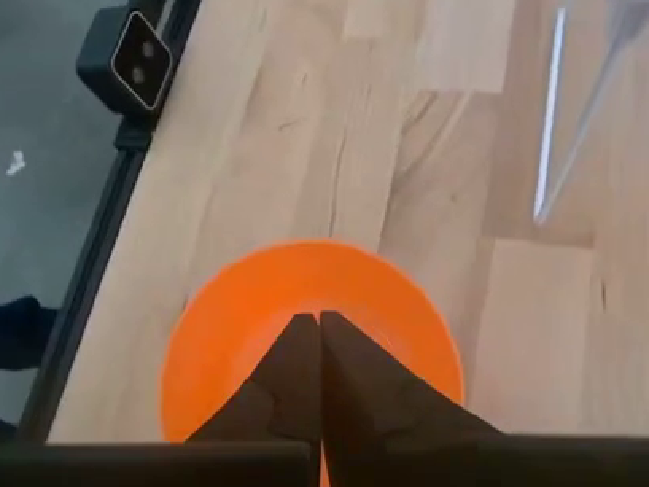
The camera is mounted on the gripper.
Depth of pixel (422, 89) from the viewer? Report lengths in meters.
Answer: 0.288
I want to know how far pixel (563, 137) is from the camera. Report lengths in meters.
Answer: 0.266
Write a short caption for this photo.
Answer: Gripper over an orange bowl
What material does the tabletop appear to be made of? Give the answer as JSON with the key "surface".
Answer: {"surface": "wood"}
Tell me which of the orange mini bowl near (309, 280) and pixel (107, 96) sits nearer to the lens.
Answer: orange mini bowl near (309, 280)
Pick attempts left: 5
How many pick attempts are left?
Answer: There are 5 pick attempts left.
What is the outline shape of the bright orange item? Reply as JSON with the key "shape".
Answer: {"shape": "round"}
